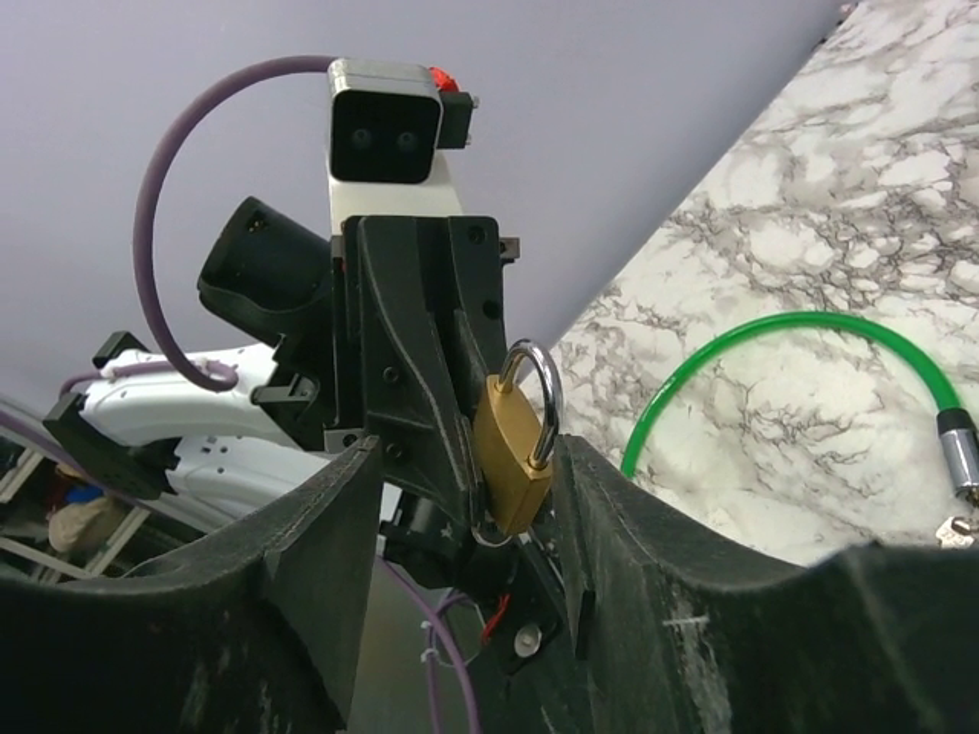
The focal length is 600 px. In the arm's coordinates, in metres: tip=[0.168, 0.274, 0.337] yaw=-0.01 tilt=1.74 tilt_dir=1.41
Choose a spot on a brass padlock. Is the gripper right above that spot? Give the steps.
Brass padlock: pixel (514, 447)
Where the gripper would land: (516, 484)
Offset right in the picture ≈ 0.004 m
Offset up in the picture ≈ 0.007 m
Picture right, in the arm's axes = (cos(yaw), sin(yaw)) = (cos(-0.01), sin(-0.01)) = (1.000, -0.010)
Picture up, in the arm's axes = (-sin(yaw), cos(yaw)) = (0.010, 1.000)
Move = offset right · picture right + offset up · picture up = 0.004 · (1.000, -0.010) + 0.007 · (0.010, 1.000) = (0.004, 0.007) m
New position = tip + move = (0.168, 0.274) + (0.004, 0.007) = (0.172, 0.281) m
Distance to move = √(0.004² + 0.007²) = 0.008 m
Lined up (within 0.02 m)? 0.008 < 0.02, so yes
